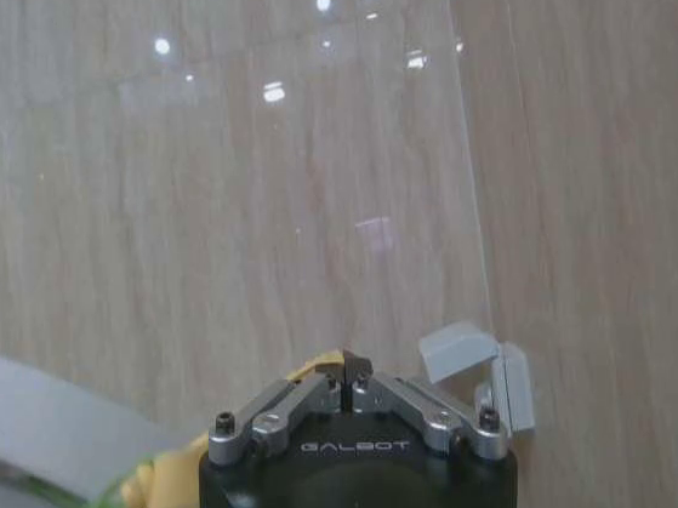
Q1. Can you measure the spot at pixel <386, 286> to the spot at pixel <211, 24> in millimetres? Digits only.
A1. 496

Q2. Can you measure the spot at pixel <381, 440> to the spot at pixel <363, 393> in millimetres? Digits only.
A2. 33

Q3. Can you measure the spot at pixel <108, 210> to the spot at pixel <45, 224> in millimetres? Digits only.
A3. 138

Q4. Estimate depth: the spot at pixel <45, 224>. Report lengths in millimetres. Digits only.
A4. 771

